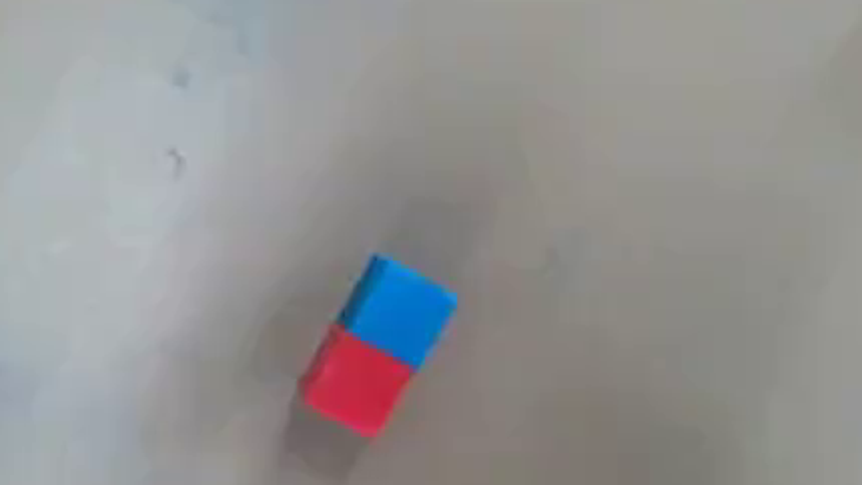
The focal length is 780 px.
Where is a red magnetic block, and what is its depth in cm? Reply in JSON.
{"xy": [353, 383], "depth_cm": 32.0}
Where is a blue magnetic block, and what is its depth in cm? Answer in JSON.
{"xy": [397, 309], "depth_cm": 31.7}
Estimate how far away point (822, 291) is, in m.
0.382
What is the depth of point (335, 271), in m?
0.347
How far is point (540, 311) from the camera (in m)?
0.363
